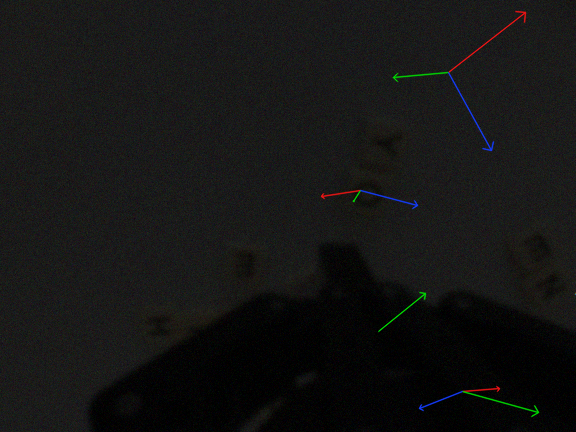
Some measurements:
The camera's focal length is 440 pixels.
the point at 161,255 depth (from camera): 7.9 inches
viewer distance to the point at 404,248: 7.9 inches
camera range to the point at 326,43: 6.9 inches
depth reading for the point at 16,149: 7.3 inches
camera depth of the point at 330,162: 7.5 inches
